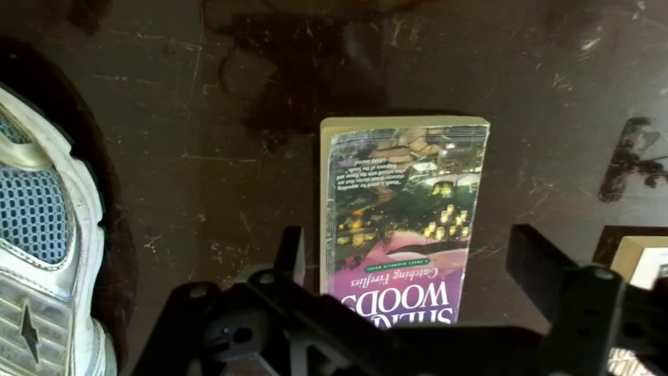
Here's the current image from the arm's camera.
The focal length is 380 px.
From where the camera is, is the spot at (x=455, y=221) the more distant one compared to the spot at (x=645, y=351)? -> yes
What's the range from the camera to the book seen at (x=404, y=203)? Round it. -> about 0.23 metres
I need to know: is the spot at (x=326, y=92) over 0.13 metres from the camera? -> yes
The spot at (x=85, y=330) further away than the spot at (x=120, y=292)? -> no
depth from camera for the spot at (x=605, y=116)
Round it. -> about 0.27 metres
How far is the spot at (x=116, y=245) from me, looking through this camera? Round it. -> about 0.25 metres
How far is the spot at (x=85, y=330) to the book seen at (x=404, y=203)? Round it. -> about 0.21 metres
